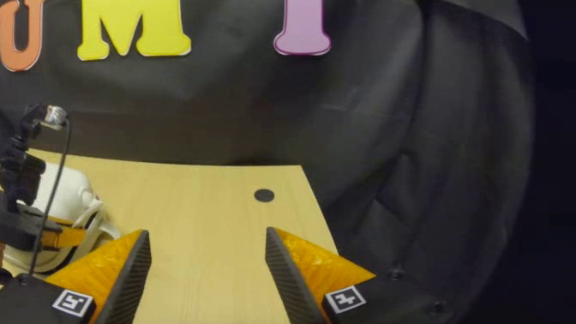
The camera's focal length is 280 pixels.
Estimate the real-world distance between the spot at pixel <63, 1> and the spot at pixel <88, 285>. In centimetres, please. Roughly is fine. Approx. 90cm.
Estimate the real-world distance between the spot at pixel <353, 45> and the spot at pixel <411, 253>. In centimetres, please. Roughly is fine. Approx. 87cm.
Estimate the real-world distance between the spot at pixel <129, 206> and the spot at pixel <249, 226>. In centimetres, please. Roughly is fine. Approx. 31cm.
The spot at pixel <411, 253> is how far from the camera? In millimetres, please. Approx. 998mm.
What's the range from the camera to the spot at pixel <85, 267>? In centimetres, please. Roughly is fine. Approx. 9cm.
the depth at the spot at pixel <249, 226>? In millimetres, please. Approx. 656mm.
